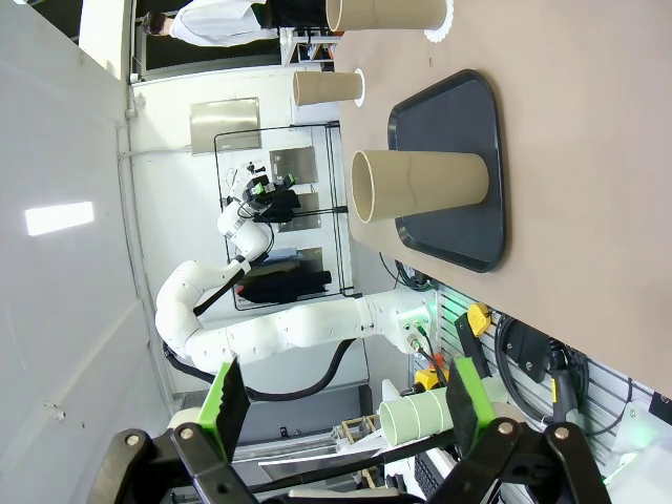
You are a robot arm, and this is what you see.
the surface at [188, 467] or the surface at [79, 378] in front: The surface at [188, 467].
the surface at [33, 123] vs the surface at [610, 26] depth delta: 167.7 cm.
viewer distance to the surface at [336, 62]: 102.3 cm.
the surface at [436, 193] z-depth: 42.7 cm.
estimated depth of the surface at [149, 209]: 399.0 cm.
